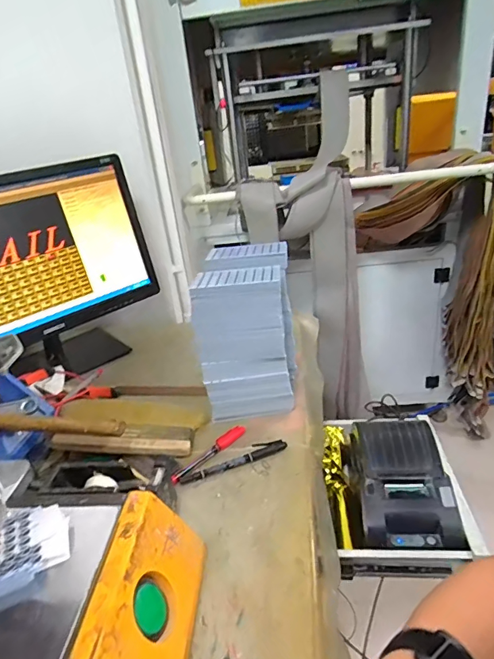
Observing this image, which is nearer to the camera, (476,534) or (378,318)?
(476,534)

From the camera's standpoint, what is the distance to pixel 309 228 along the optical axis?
3.640 ft

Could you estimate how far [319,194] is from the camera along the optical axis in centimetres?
105.7

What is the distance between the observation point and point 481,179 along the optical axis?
1.09 meters

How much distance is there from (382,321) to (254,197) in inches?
29.11

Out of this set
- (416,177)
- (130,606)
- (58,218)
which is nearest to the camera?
(130,606)

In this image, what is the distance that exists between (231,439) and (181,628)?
25.0 centimetres

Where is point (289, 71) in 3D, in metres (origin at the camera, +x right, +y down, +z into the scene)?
(0.153, -0.933, 1.566)

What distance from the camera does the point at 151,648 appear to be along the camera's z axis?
1.065 feet

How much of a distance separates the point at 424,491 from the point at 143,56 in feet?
3.04

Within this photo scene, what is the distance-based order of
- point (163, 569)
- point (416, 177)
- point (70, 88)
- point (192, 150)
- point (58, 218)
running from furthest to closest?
point (192, 150)
point (416, 177)
point (70, 88)
point (58, 218)
point (163, 569)

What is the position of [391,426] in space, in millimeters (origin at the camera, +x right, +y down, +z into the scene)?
(243, 164, 728)

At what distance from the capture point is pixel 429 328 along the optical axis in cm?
150.6

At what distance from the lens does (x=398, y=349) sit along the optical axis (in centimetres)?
160.5

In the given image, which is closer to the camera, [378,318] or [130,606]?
[130,606]

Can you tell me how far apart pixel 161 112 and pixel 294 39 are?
74.1 cm

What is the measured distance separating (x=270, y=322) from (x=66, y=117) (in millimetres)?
652

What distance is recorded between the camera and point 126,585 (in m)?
0.34

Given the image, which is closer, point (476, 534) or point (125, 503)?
point (125, 503)

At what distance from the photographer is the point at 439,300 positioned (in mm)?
1434

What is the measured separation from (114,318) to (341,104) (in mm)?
859

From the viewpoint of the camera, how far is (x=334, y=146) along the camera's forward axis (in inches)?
45.71

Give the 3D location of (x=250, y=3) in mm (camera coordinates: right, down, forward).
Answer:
(10, -852, 1132)
